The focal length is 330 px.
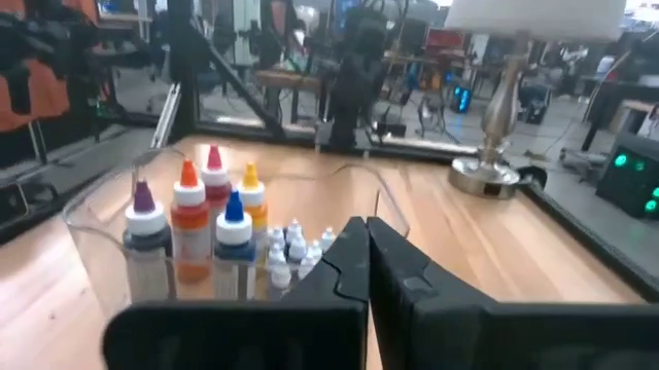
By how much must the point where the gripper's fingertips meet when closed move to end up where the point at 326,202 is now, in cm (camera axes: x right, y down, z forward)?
(-1.7, 0.8, 40.6)

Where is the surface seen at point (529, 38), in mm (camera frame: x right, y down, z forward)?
(326, -242, 544)

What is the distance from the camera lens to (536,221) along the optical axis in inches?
21.07

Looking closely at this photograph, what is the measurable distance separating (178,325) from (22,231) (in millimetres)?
469

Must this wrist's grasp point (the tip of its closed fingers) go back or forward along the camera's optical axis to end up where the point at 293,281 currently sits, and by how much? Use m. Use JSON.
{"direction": "forward", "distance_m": 0.187}

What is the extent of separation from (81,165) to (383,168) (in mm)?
534

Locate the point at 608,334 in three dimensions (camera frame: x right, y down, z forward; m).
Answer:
(0.029, 0.016, 0.035)

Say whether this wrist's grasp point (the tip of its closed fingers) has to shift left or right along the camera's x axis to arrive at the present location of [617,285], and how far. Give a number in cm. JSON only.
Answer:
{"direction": "right", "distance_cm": 33.1}

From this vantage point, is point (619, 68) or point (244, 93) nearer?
point (244, 93)

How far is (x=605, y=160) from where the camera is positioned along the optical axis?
10.548 feet

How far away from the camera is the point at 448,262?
1.321ft

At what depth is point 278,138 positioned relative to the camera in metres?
0.760

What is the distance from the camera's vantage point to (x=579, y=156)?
3.670 m

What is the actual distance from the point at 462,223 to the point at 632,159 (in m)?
3.528

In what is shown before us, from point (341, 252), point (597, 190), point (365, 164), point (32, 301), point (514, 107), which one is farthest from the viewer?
point (597, 190)

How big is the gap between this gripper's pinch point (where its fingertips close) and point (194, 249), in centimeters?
23.5

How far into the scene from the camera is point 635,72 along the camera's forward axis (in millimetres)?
3263

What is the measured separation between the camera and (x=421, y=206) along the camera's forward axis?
0.541 metres

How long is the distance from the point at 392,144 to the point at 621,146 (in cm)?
343.9

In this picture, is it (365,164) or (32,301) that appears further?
(365,164)

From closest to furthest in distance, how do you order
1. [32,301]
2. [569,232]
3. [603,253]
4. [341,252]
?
[341,252] < [32,301] < [603,253] < [569,232]

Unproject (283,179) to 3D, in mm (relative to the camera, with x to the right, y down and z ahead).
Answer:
(-82, -11, 583)

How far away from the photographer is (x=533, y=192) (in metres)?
0.621

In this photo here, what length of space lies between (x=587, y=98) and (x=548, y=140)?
1.835 feet

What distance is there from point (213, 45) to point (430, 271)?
2.478ft

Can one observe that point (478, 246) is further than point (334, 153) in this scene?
No

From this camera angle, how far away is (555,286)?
1.247ft
